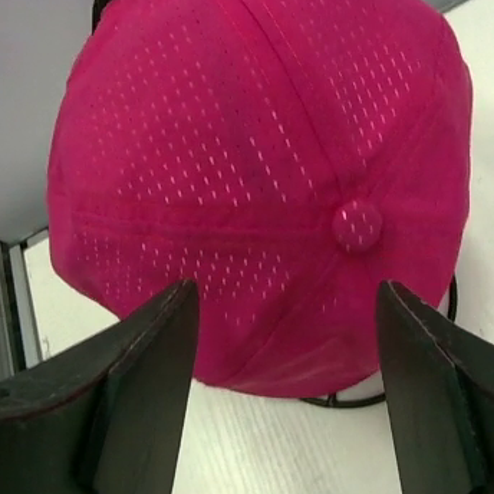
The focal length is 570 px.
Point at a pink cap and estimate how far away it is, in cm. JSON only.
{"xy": [266, 117], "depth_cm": 15.8}
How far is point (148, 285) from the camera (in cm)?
17.6
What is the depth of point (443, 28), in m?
0.194
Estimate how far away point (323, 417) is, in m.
0.345
